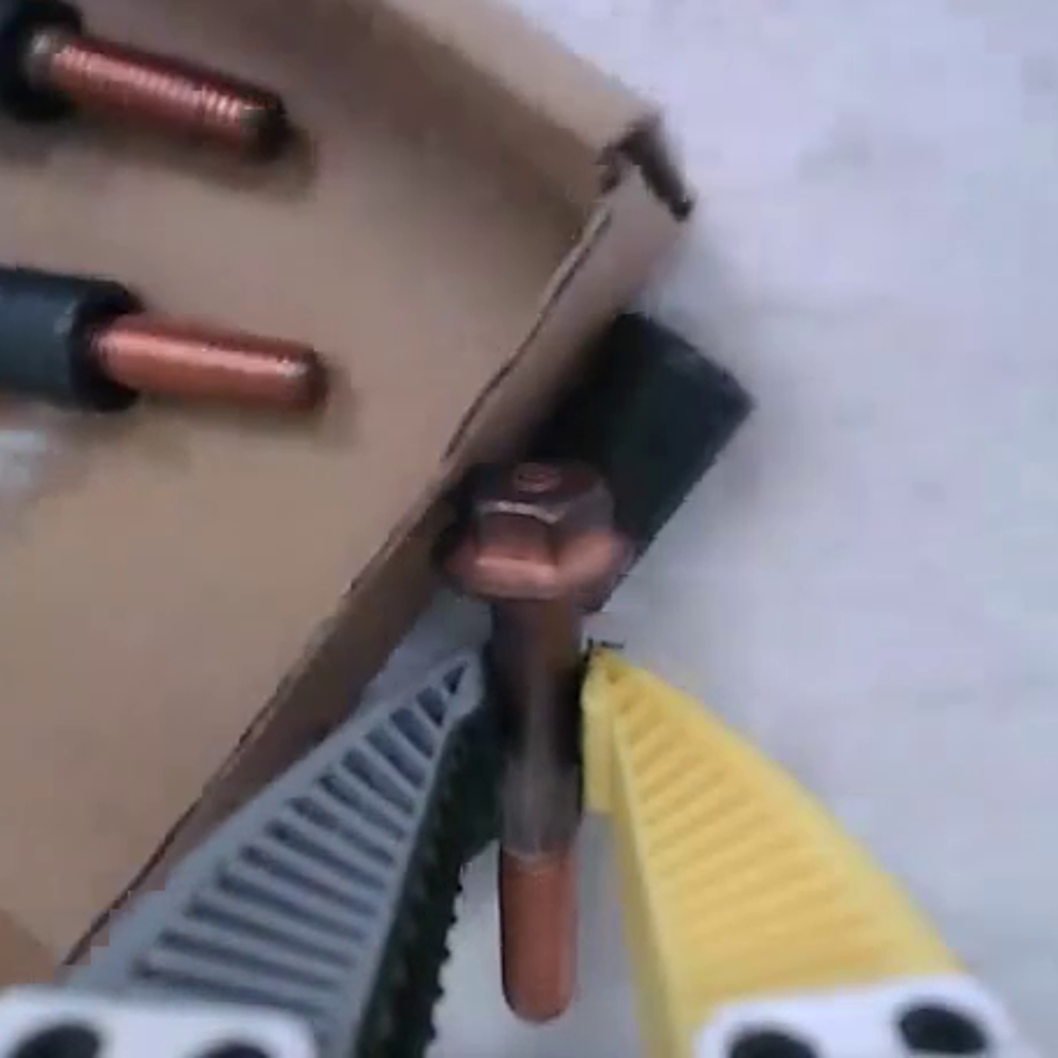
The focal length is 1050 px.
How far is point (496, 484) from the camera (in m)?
0.111
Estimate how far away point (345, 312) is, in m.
0.151
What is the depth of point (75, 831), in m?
0.172
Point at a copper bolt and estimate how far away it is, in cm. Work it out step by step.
Position in the image: (173, 94)
Edges: (28, 53), (287, 128)
Size in pixels = sqrt((287 - 28)^2 + (128 - 53)^2) = 270 px
Real size ≈ 3.7 cm
Distance = focal length * real size / size in pixels = 1050 * 3.7 / 270 = 14.4 cm
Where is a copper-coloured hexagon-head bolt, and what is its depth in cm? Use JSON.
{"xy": [540, 552], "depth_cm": 10.8}
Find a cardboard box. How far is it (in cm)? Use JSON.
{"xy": [70, 675], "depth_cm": 17.0}
